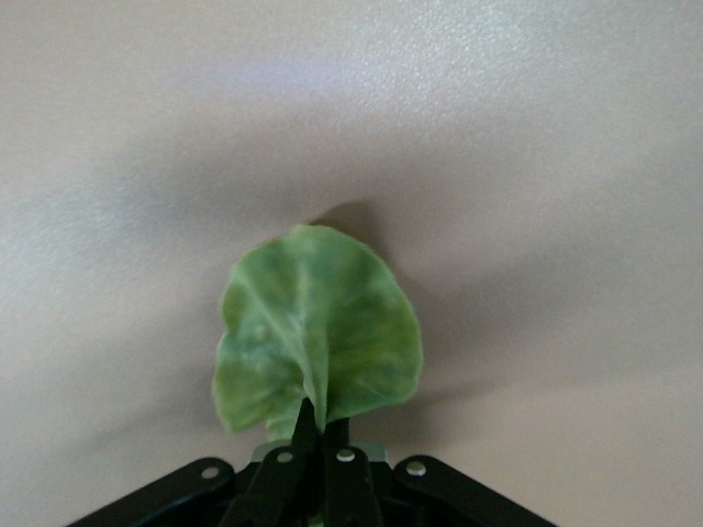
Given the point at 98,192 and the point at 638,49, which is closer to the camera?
the point at 638,49

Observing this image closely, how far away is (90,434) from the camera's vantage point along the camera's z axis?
173mm

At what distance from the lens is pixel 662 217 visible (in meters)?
0.131

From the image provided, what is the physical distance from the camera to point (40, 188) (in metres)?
0.139

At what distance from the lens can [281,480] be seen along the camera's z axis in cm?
10.6

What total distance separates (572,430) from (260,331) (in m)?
0.122

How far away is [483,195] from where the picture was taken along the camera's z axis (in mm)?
132

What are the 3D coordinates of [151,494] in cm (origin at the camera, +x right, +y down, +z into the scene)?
(-4.8, 5.5, 10.0)

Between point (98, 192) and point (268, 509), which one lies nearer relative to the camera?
point (268, 509)

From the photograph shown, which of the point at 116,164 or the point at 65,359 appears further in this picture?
the point at 65,359

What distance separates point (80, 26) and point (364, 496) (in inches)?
5.83

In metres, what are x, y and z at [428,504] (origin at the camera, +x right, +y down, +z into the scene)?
(0.018, 0.056, 0.099)

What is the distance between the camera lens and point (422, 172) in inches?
5.16

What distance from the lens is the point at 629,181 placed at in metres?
0.128

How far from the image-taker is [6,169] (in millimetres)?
138

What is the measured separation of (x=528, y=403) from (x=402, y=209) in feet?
0.287

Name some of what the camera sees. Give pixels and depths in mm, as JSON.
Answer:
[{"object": "leaf", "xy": [319, 329], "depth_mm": 141}]

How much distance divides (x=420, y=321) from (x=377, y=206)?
0.043 metres
